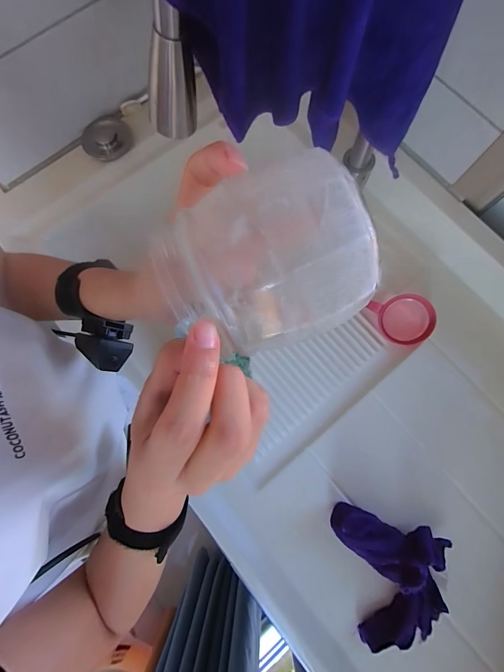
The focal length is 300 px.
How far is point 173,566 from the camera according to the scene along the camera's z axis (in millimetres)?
1213

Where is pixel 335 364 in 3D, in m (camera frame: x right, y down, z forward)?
(0.135, 0.046, 0.486)

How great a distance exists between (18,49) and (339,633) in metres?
0.873

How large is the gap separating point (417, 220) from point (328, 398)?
0.324m

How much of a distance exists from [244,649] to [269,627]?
45.7 centimetres

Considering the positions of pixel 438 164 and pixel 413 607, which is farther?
pixel 438 164

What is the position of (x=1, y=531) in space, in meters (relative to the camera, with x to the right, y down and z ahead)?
(-0.142, 0.111, 0.171)

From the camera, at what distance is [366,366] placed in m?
0.481

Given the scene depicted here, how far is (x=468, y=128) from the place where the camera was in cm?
39.9

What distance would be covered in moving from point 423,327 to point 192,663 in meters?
1.026

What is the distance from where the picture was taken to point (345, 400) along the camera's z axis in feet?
1.532

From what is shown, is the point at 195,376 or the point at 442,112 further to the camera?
the point at 442,112

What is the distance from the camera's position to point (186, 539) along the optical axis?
1.260 metres

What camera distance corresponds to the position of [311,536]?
0.421 m

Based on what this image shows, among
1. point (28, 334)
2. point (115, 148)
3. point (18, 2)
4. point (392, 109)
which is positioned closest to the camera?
point (28, 334)

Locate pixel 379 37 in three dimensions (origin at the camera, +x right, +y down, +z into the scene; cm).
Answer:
(11.4, -26.7, 26.9)

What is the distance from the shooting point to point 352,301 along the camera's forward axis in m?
0.127

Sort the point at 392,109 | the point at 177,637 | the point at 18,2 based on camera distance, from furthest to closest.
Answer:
1. the point at 177,637
2. the point at 18,2
3. the point at 392,109

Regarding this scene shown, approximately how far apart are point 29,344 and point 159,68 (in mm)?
276

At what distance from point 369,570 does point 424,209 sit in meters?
0.536

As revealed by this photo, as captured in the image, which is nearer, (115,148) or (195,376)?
(195,376)

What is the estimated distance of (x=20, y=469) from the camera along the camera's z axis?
0.193 metres

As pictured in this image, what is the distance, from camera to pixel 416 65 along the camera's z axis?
28.1 centimetres
